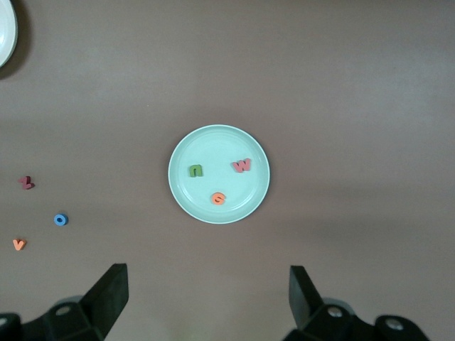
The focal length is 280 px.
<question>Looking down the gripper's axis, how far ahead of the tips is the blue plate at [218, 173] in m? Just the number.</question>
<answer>0.397</answer>
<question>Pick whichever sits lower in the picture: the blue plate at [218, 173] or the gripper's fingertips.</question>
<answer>the gripper's fingertips</answer>
